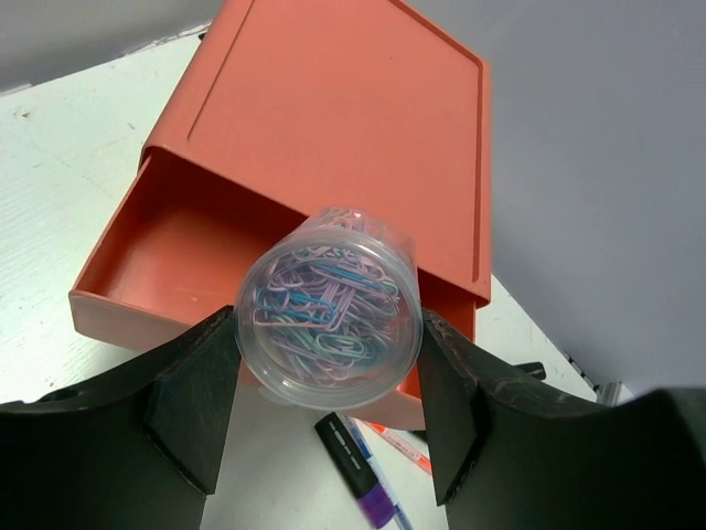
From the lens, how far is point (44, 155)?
1.176 feet

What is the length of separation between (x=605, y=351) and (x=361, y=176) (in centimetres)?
57.8

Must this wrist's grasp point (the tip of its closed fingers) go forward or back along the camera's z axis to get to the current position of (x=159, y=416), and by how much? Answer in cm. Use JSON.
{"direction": "back", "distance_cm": 6.6}

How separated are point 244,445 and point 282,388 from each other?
25.1 cm

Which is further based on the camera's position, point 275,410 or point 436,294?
point 275,410

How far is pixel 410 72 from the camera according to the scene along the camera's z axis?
278mm

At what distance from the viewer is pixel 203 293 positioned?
235 mm

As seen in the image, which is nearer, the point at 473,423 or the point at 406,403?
the point at 473,423

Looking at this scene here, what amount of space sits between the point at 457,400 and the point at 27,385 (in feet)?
1.066

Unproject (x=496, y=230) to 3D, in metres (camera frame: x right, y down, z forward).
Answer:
(0.211, -0.054, 0.599)

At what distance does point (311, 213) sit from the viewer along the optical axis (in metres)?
0.197

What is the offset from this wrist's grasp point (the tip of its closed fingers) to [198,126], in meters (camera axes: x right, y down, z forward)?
(-0.057, -0.078, 0.035)

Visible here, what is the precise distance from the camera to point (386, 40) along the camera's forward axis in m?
0.277

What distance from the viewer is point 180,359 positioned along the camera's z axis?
0.317 feet

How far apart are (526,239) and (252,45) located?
47.8 cm

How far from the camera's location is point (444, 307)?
253 mm

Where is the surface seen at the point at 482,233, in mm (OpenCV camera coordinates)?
(80, -21, 251)

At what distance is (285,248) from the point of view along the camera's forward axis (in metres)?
0.134

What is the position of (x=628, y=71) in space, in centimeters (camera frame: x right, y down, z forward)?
(27.9, -19.4, 42.1)

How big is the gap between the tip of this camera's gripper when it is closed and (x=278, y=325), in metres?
0.021

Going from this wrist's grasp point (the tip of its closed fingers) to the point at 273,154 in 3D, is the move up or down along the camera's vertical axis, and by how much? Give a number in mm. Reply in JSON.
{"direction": "up", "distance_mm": 70}

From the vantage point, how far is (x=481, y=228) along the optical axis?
9.96 inches

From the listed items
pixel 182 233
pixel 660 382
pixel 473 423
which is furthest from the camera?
pixel 660 382

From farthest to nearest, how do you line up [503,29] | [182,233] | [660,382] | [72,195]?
[660,382] > [503,29] > [72,195] > [182,233]

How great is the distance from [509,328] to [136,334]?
1.624 feet

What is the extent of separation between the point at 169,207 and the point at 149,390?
17.7 cm

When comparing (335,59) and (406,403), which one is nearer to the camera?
(406,403)
